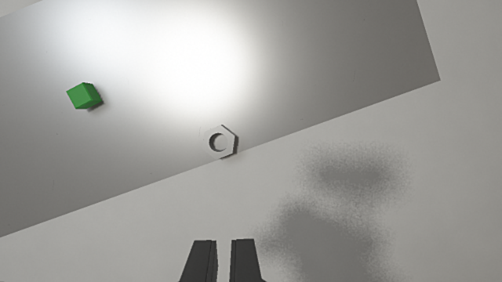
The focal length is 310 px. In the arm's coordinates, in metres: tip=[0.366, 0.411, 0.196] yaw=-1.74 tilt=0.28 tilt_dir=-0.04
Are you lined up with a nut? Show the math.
Nut: at (210, 146)
Where the gripper would land: (245, 160)
Offset right in the image ≈ -0.037 m
Offset up in the image ≈ 0.018 m
Image right, in the arm's axes = (cos(yaw), sin(yaw)) = (cos(-1.74), sin(-1.74)) = (-0.168, -0.986)
Image up, in the arm's axes = (-sin(yaw), cos(yaw)) = (0.986, -0.168)
Move = offset right × image right + offset up × image up = -0.037 × (-0.168, -0.986) + 0.018 × (0.986, -0.168) = (0.024, 0.033) m
Target = tip + move = (0.366, 0.411) + (0.024, 0.033) = (0.390, 0.444) m
Length of the move = √(0.024² + 0.033²) = 0.041 m
Lined up (within 0.02 m)? 0.041 ≥ 0.02, so no
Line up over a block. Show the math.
Block: at (83, 95)
Where the gripper would land: (245, 160)
Offset right in the image ≈ -0.165 m
Offset up in the image ≈ 0.074 m
Image right, in the arm's axes = (cos(yaw), sin(yaw)) = (cos(-1.74), sin(-1.74)) = (-0.168, -0.986)
Image up, in the arm's axes = (-sin(yaw), cos(yaw)) = (0.986, -0.168)
Move = offset right × image right + offset up × image up = -0.165 × (-0.168, -0.986) + 0.074 × (0.986, -0.168) = (0.101, 0.150) m
Target = tip + move = (0.366, 0.411) + (0.101, 0.150) = (0.467, 0.561) m
Length of the move = √(0.101² + 0.150²) = 0.181 m
Lined up before moving (within 0.02 m)? 0.181 ≥ 0.02, so no
